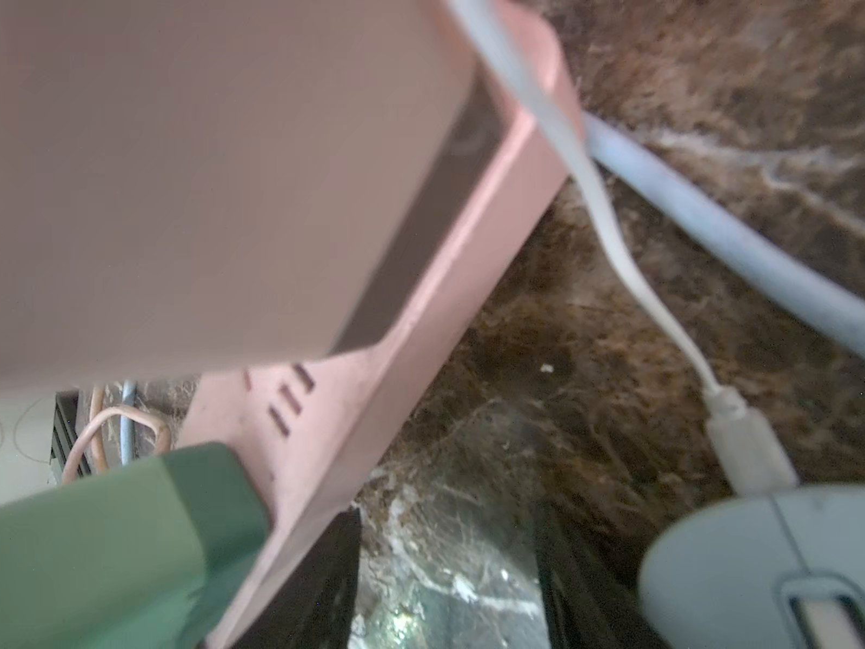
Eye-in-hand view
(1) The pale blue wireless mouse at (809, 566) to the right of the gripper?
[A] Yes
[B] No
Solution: [A]
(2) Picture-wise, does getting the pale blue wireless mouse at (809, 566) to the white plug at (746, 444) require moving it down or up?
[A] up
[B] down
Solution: [A]
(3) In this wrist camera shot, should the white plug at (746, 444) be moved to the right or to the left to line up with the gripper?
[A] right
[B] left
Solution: [B]
